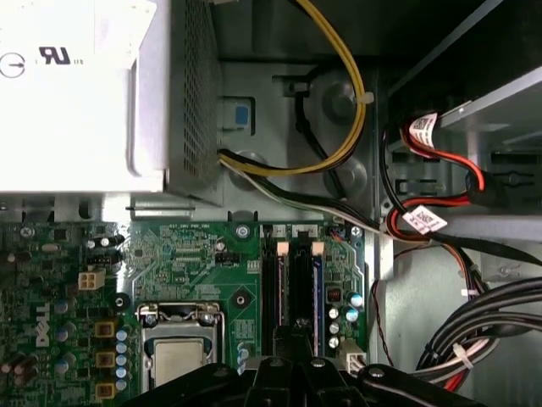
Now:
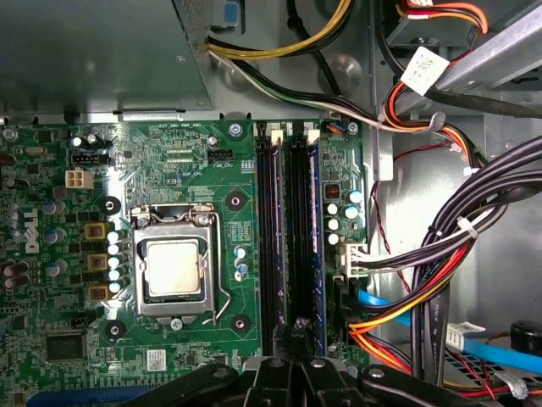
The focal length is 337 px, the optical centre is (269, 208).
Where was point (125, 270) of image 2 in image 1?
[132, 365]
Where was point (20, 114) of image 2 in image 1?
[37, 209]
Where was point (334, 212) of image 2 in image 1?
[336, 316]
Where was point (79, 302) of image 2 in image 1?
[85, 395]
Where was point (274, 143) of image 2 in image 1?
[280, 254]
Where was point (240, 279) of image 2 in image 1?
hidden
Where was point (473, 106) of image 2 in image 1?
[471, 246]
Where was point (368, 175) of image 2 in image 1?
[369, 274]
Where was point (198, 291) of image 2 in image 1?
hidden
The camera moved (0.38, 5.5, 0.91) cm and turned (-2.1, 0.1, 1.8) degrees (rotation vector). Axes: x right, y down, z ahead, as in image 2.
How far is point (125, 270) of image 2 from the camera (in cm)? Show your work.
Same point in image 1: (132, 365)
Lens distortion: small
Corrected for the turn = (132, 365) rotated by (2.1, -0.1, -1.8) degrees = (138, 354)
Disparity in y = 354 − 270 = 84 px
Pixels from centre = 354 − 208 = 146 px
Depth = (focal length × move down − pixels from centre × move ahead) / disparity = (337 × 5.5 − 146 × 0.91) / 84 = (1853.5 − 132.86) / 84 = 1720.64 / 84 = 20.5 cm
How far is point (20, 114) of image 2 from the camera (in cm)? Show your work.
Same point in image 1: (37, 209)
Lens distortion: small
Corrected for the turn = (37, 209) rotated by (2.1, -0.1, -1.8) degrees = (36, 204)
Disparity in y = 204 − 114 = 90 px
Pixels from centre = 204 − 208 = -4 px
Depth = (focal length × move down − pixels from centre × move ahead) / disparity = (337 × 5.5 − (-4) × 0.91) / 90 = (1853.5 − (-3.64)) / 90 = 1857.14 / 90 = 20.6 cm
